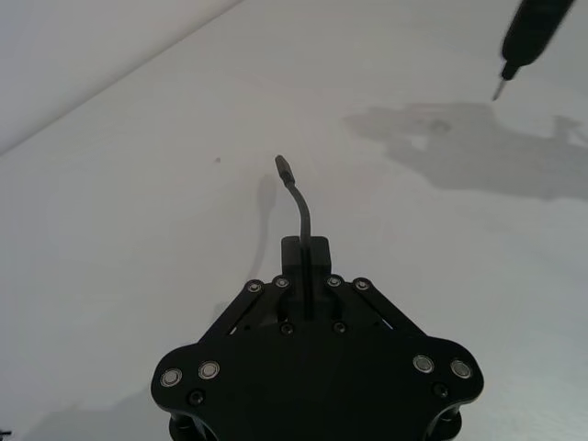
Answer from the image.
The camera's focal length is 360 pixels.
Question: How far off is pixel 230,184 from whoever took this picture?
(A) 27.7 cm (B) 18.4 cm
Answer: (A) 27.7 cm

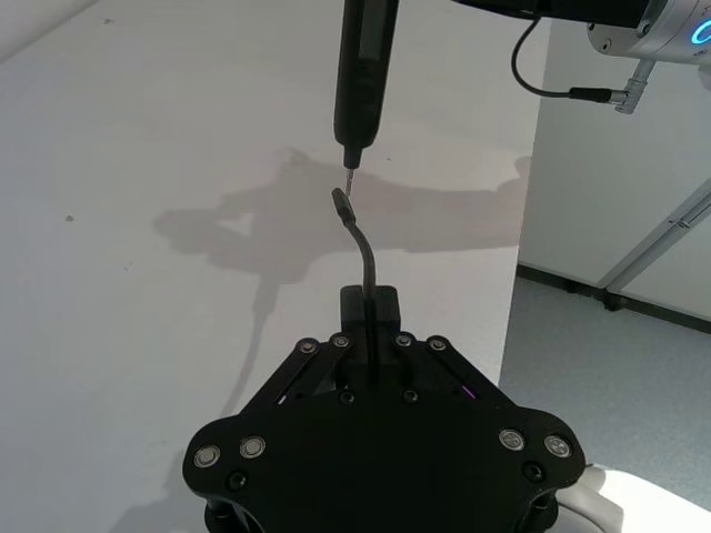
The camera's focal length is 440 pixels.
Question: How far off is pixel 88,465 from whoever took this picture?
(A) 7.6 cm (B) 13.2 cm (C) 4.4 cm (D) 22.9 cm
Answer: (D) 22.9 cm

